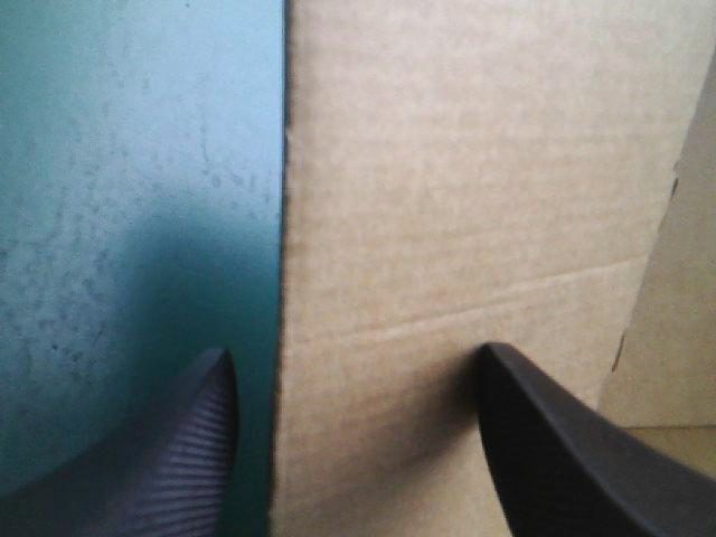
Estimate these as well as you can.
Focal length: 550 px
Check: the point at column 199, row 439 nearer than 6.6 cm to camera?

No

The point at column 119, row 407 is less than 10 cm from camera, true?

No

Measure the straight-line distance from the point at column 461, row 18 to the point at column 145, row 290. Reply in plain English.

Estimated: 23.1 cm.

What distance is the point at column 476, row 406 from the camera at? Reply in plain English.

Somewhere near 12.0 cm.

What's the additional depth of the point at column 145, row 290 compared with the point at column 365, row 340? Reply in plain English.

My estimate is 17.8 cm.

